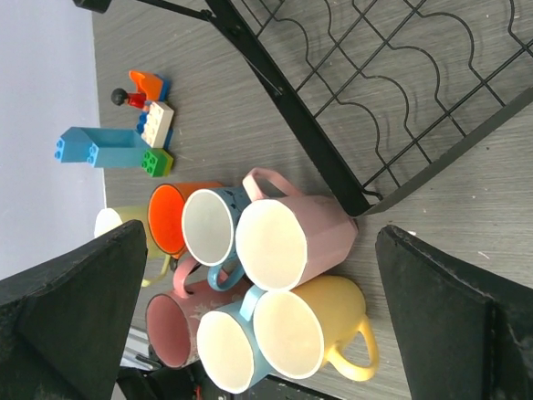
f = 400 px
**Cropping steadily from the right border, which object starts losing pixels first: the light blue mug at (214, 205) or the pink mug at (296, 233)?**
the pink mug

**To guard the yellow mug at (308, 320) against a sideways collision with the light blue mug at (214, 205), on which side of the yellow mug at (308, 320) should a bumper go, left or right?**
left

